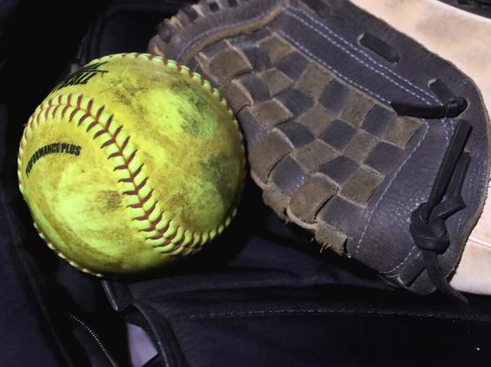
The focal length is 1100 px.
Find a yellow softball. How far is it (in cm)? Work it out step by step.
Location: (131, 165)
Edge pixels: (32, 214), (233, 114)
Size in pixels = sqrt((233 - 32)^2 + (214 - 114)^2) = 225 px
True size ≈ 9.7 cm
Depth = focal length * true size / size in pixels = 1100 * 9.7 / 225 = 47.4 cm
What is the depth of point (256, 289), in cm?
50.8
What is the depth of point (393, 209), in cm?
49.5
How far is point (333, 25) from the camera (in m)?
0.550
